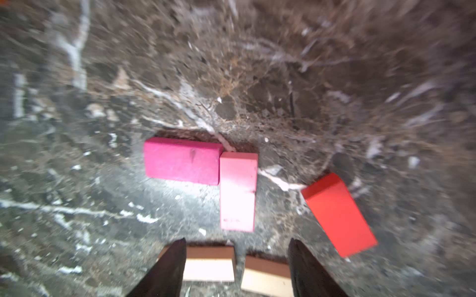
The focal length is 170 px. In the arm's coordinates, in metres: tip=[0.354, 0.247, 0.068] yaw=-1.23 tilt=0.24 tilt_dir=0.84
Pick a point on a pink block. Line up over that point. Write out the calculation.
Pink block: at (238, 191)
Spot straight below the gripper: (242, 206)
Error right in the picture ≈ -0.003 m
Error up in the picture ≈ 0.013 m
Picture right, in the arm's axes = (cos(yaw), sin(yaw)) = (cos(-1.23), sin(-1.23)) = (0.334, -0.942)
Picture up, in the arm's axes = (-sin(yaw), cos(yaw)) = (0.942, 0.334)
Move = error right × picture right + error up × picture up = -0.003 × (0.334, -0.942) + 0.013 × (0.942, 0.334) = (0.011, 0.007) m
Goal = tip + move = (0.354, 0.247) + (0.011, 0.007) = (0.365, 0.254) m
Distance to move = √(0.011² + 0.007²) = 0.013 m
Lined up to begin with (within 0.02 m)? 0.013 < 0.02, so yes
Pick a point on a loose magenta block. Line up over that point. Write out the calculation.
Loose magenta block: at (181, 160)
Spot straight below the gripper: (242, 206)
Error right in the picture ≈ -0.048 m
Error up in the picture ≈ 0.035 m
Picture right, in the arm's axes = (cos(yaw), sin(yaw)) = (cos(-1.23), sin(-1.23)) = (0.334, -0.942)
Picture up, in the arm's axes = (-sin(yaw), cos(yaw)) = (0.942, 0.334)
Move = error right × picture right + error up × picture up = -0.048 × (0.334, -0.942) + 0.035 × (0.942, 0.334) = (0.017, 0.057) m
Goal = tip + move = (0.354, 0.247) + (0.017, 0.057) = (0.371, 0.304) m
Distance to move = √(0.017² + 0.057²) = 0.059 m
Lined up to begin with (within 0.02 m)? 0.059 ≥ 0.02, so no
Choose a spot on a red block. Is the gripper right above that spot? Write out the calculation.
Red block: at (338, 214)
Spot straight below the gripper: (242, 206)
Error right in the picture ≈ 0.074 m
Error up in the picture ≈ -0.002 m
Picture right, in the arm's axes = (cos(yaw), sin(yaw)) = (cos(-1.23), sin(-1.23)) = (0.334, -0.942)
Picture up, in the arm's axes = (-sin(yaw), cos(yaw)) = (0.942, 0.334)
Move = error right × picture right + error up × picture up = 0.074 × (0.334, -0.942) + (-0.002) × (0.942, 0.334) = (0.023, -0.070) m
Goal = tip + move = (0.354, 0.247) + (0.023, -0.070) = (0.377, 0.177) m
Distance to move = √(0.023² + (-0.070)²) = 0.074 m
Lined up (within 0.02 m)? 0.074 ≥ 0.02, so no
